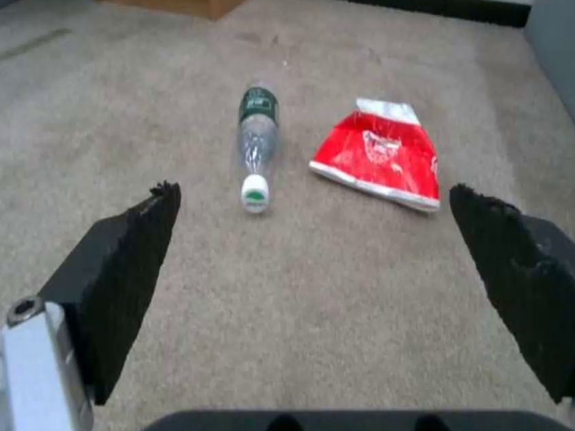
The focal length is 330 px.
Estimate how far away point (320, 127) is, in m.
0.532
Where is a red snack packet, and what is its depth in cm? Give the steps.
Location: (377, 152)
Edges: (333, 130), (436, 165)
Apparent span = √((436 - 333)² + (165 - 130)²) = 109 px
Physical span ≈ 13.7 cm
Distance from the camera = focal length · physical span / apparent span = 330 · 13.7 / 109 = 41.5 cm
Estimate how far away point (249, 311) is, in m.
0.306
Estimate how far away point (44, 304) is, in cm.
6.9
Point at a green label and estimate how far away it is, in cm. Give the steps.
Location: (260, 101)
Edges: (241, 104), (277, 105)
Apparent span = √((277 - 241)² + (105 - 104)²) = 36 px
Physical span ≈ 4.9 cm
Distance from the camera = focal length · physical span / apparent span = 330 · 4.9 / 36 = 44.9 cm
